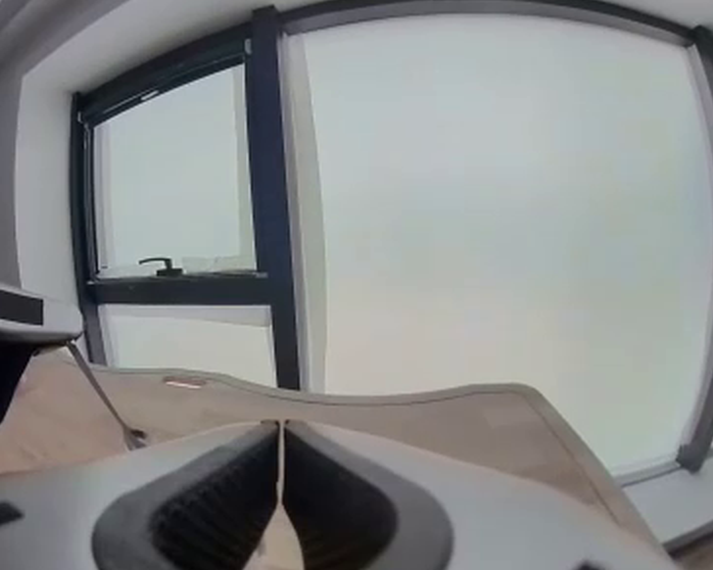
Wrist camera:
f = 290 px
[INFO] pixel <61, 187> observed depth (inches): 30.8
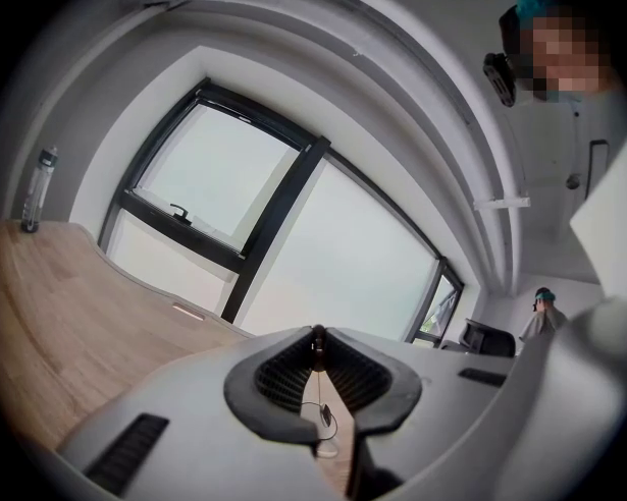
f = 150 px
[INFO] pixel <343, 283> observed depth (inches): 42.1
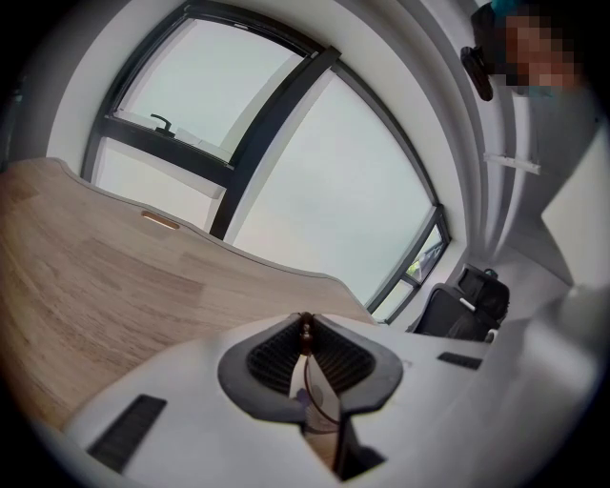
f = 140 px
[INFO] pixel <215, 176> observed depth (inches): 21.8
